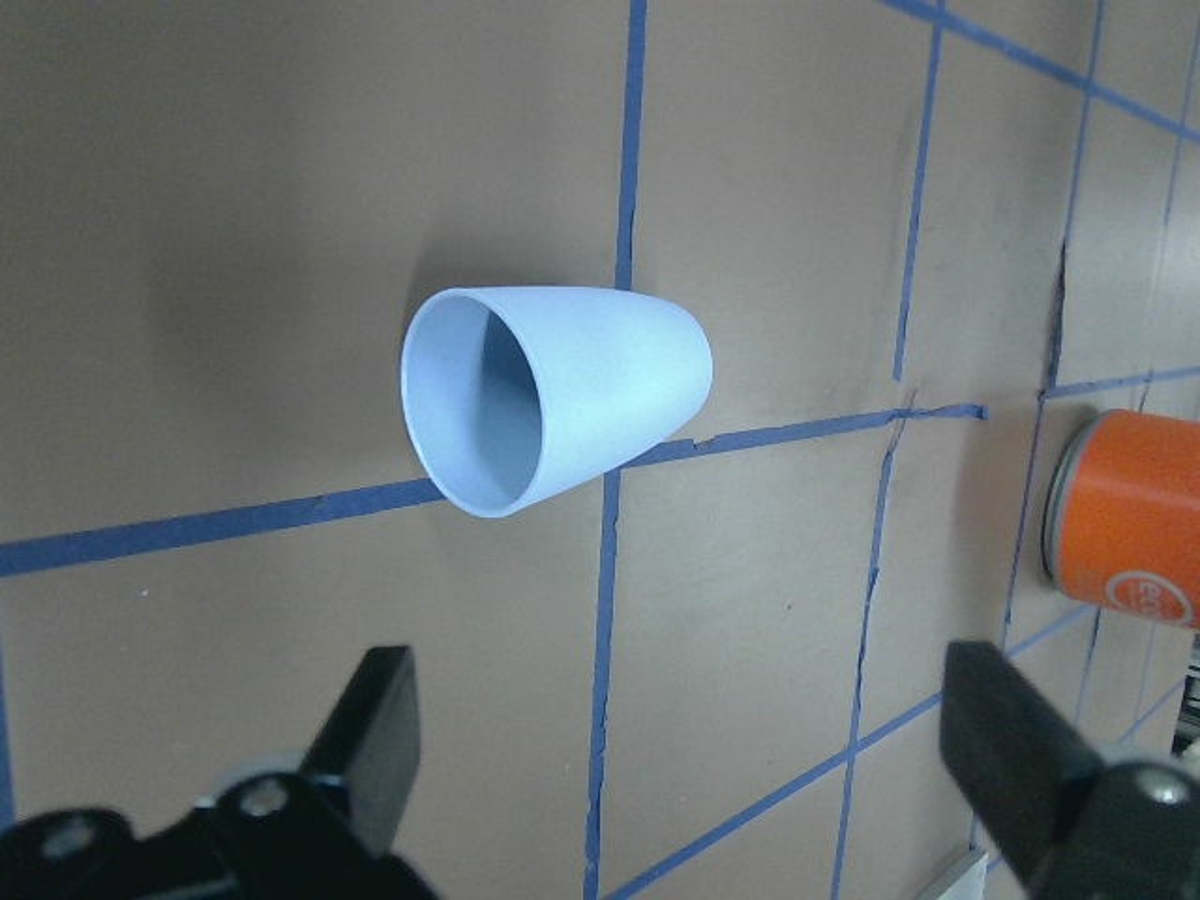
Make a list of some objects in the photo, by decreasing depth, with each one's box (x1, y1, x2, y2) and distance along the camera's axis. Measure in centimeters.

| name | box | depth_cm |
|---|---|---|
| orange can | [1042, 411, 1200, 628] | 70.2 |
| light blue plastic cup | [399, 287, 712, 518] | 34.5 |

